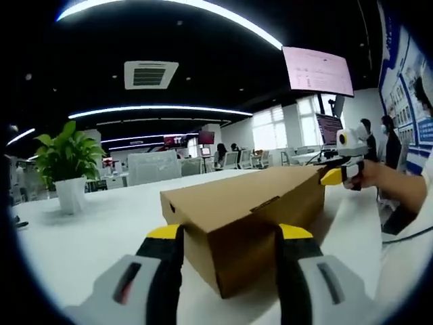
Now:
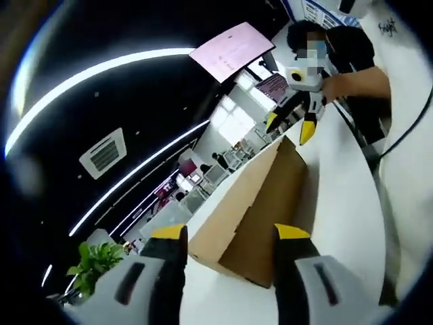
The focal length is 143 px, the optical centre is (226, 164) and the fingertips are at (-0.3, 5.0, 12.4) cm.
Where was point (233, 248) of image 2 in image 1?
[229, 230]
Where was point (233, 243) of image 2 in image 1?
[232, 224]
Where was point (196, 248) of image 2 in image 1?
[180, 201]
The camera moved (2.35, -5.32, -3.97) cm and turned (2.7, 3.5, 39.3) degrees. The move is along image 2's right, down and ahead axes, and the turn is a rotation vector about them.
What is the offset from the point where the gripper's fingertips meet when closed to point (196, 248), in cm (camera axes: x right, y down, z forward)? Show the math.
In image 1: (180, 201)
Lens distortion: too large to triangulate
Depth ~ 19.6 cm
Right of the camera ~ -4.8 cm
Down from the camera ~ 13.4 cm
Offset = (right, down, depth) - fingertips = (-4.8, 13.4, 19.6) - (-0.3, 5.0, 12.4) = (-4.5, 8.4, 7.2) cm
Between the fingers? no
